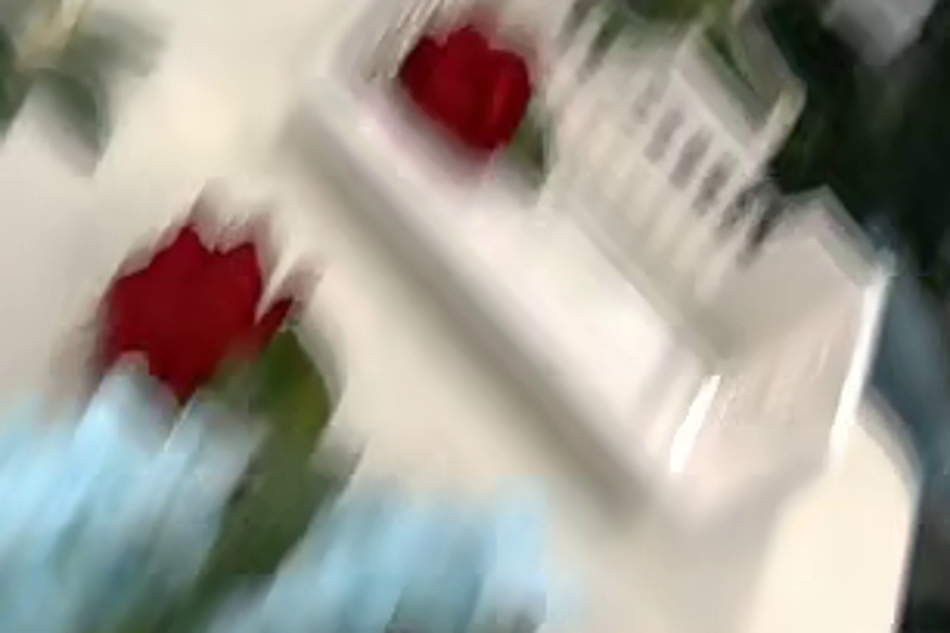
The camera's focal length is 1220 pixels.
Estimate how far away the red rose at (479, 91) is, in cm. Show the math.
Real size ≈ 8.1 cm
Edges: (417, 41), (519, 123)
Size in the image = √((519 − 417)² + (123 − 41)²) = 131 px
Depth = focal length × real size / size in the image = 1220 × 8.1 / 131 = 75.4 cm
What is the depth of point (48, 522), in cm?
33.2
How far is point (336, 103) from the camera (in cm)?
64.4
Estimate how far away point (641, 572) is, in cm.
68.5
